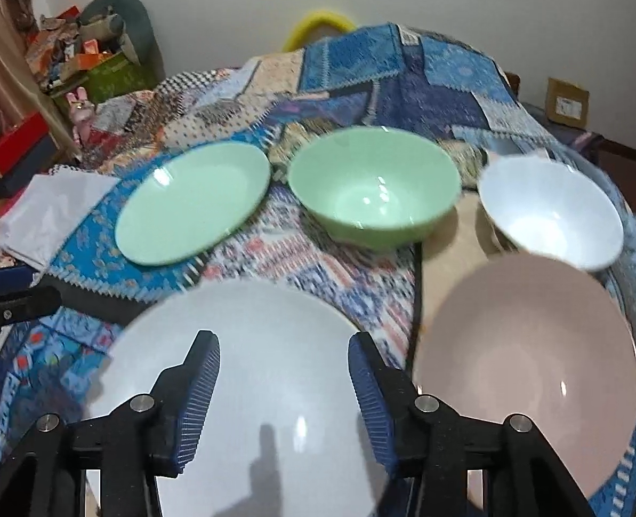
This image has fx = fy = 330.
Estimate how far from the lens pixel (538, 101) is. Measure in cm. 128.4 cm.
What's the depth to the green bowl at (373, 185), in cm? 32.1 cm.
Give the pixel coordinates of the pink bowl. (531, 377)
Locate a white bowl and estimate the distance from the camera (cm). (552, 212), 26.2 cm
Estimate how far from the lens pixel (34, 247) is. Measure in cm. 58.1 cm.
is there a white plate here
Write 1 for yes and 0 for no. 1
